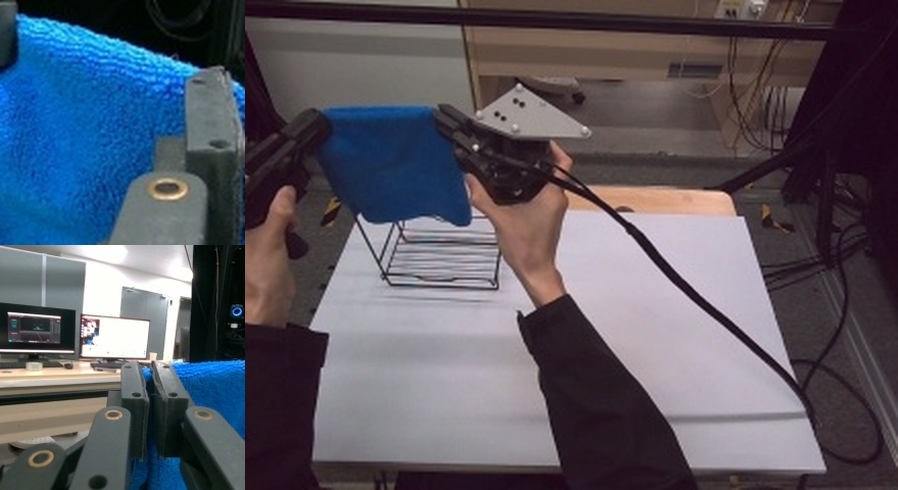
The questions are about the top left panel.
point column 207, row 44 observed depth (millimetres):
1493
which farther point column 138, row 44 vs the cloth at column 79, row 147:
point column 138, row 44
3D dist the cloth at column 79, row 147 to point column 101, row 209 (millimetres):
22
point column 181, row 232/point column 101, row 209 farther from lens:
point column 101, row 209
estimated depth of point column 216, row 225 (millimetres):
80
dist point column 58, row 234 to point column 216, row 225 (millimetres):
113
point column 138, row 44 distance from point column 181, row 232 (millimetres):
1419
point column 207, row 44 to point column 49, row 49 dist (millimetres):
1363
